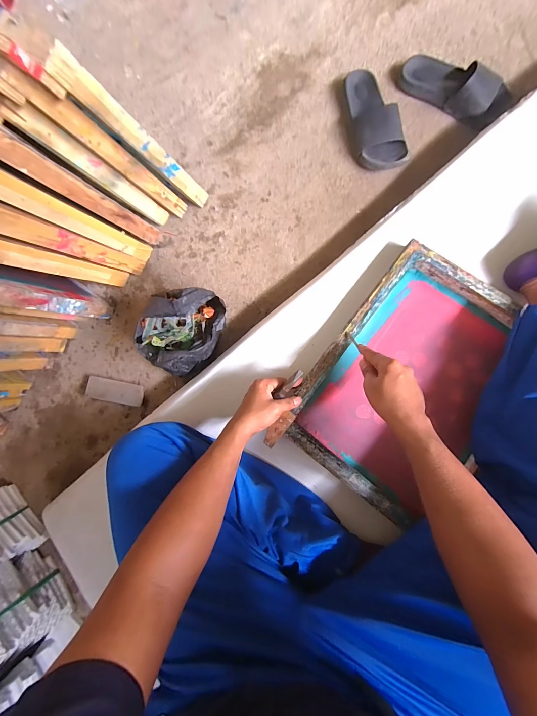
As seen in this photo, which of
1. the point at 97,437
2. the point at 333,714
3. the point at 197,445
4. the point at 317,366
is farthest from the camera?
the point at 97,437

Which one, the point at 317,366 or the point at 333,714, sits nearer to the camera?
the point at 333,714

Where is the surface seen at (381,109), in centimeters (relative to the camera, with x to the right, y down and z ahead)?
(26.0, -57.2, 67.9)

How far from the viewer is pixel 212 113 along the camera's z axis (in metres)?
0.774

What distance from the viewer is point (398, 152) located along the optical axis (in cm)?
68.5

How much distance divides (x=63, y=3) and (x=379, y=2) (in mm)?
867

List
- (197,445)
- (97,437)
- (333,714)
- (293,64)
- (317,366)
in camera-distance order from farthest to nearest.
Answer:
1. (293,64)
2. (97,437)
3. (317,366)
4. (197,445)
5. (333,714)

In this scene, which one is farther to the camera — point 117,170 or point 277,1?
point 277,1

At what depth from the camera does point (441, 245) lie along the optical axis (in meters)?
0.609

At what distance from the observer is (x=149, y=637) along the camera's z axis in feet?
0.923

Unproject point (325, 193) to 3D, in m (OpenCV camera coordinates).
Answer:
(0.139, -0.401, 0.717)

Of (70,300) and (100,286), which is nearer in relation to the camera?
(70,300)

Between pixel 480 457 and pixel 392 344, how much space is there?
24.4 centimetres

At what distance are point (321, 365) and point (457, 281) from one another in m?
0.305

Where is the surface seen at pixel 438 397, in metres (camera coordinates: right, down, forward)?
(0.330, 0.077, 0.573)

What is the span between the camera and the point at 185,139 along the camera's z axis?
30.42 inches

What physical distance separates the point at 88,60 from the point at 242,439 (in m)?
1.115

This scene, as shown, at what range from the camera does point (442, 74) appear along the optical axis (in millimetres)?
685

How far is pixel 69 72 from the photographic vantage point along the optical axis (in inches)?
14.49

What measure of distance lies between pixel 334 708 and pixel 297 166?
96.1 cm

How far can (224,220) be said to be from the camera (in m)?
0.736

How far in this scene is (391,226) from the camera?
62.7cm

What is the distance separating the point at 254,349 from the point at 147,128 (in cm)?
68.7
